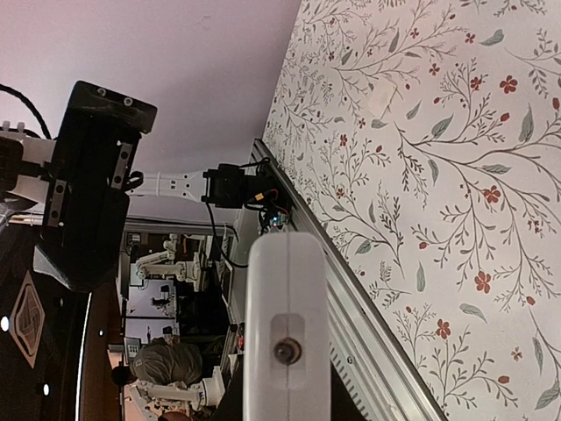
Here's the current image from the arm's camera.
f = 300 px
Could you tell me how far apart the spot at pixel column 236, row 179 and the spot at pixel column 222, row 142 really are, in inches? ~9.7 in
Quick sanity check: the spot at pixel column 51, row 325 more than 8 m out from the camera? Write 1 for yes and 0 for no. 0
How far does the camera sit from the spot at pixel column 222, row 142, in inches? ~31.0 in
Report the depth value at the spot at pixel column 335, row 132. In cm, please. ~44.1 cm
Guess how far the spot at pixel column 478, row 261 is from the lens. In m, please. ~0.216 m
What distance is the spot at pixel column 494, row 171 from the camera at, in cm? ~20.5 cm
